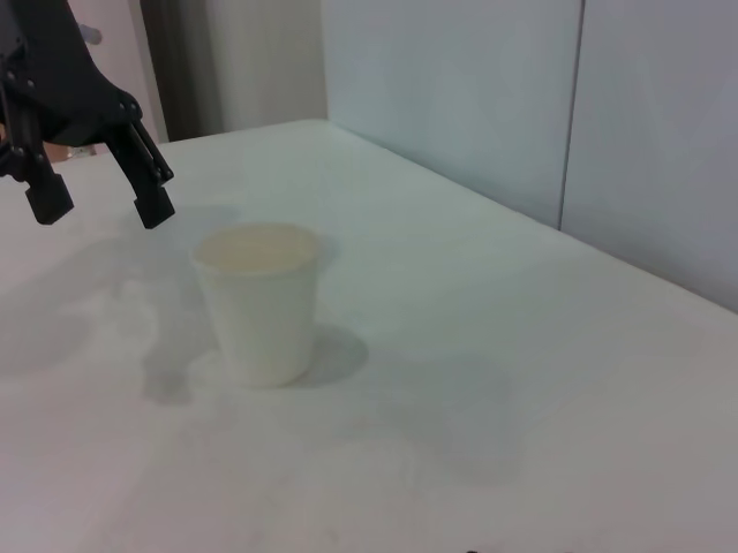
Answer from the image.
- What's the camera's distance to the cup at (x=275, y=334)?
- 39.7 centimeters.
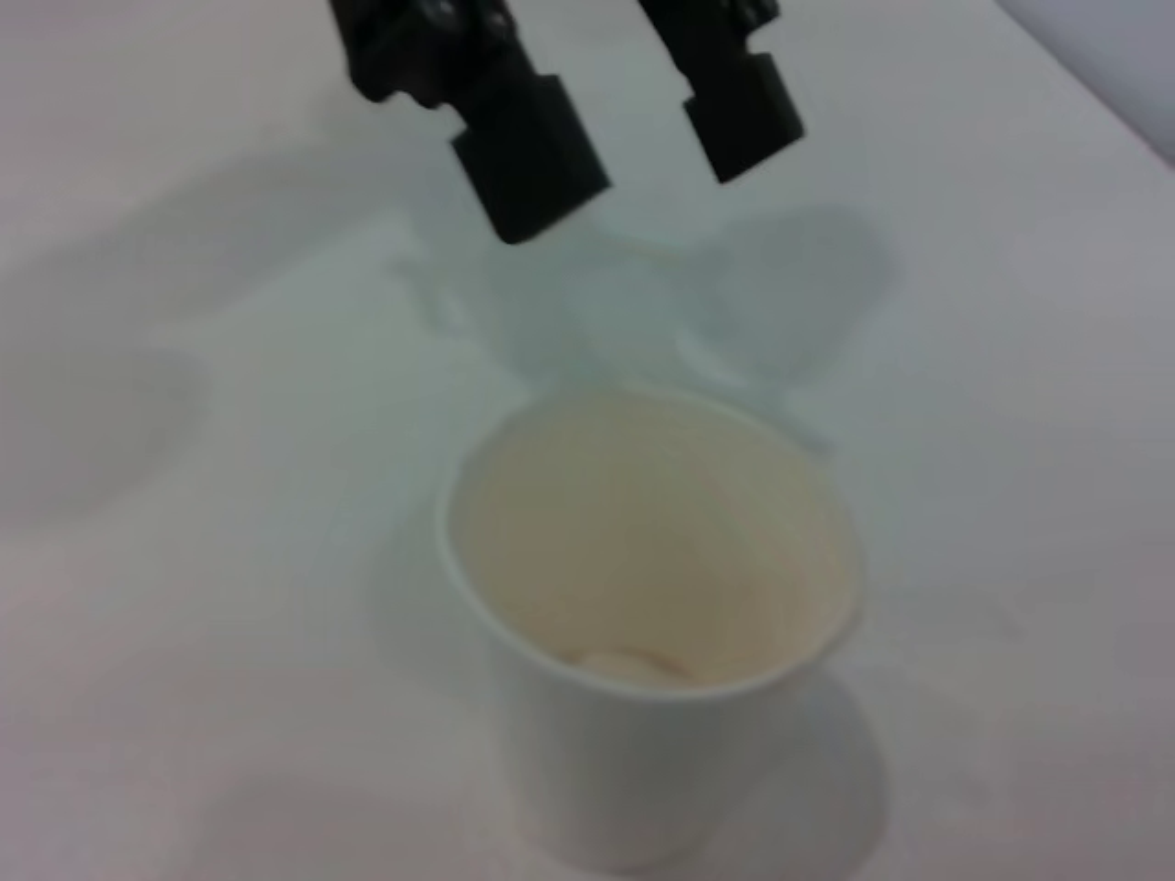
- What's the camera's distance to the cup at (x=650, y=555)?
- 24.8 centimeters.
